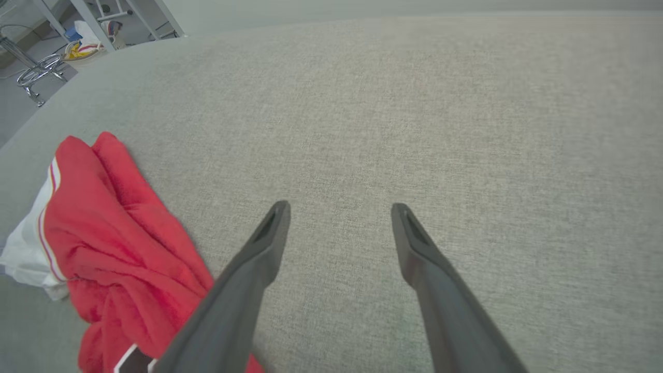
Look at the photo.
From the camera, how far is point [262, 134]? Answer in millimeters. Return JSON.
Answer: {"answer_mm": 239}
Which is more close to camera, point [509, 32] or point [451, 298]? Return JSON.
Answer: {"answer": "point [451, 298]"}
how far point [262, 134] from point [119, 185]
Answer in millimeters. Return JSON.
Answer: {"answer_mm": 141}
